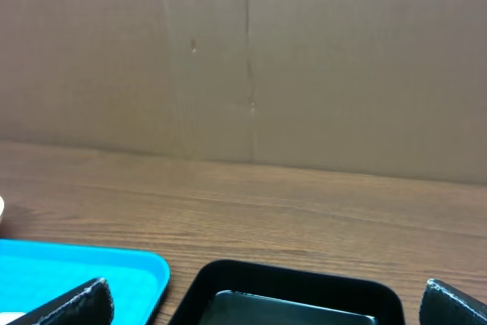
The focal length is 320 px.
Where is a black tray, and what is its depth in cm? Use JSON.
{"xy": [250, 301], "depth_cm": 33.1}
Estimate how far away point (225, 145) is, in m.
0.669
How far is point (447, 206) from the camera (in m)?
0.509
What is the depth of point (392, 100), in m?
0.556
